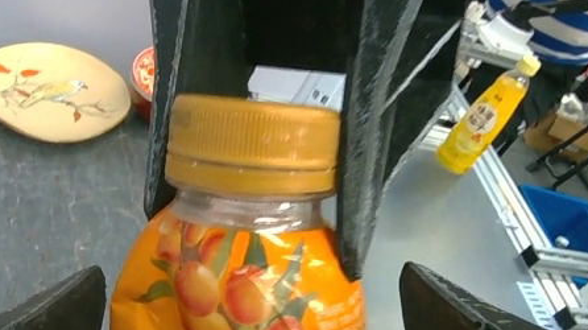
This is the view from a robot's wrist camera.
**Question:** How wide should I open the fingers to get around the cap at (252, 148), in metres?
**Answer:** 0.020

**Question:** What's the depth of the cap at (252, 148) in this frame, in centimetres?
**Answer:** 10.4

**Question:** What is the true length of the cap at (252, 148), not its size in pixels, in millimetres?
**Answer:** 37

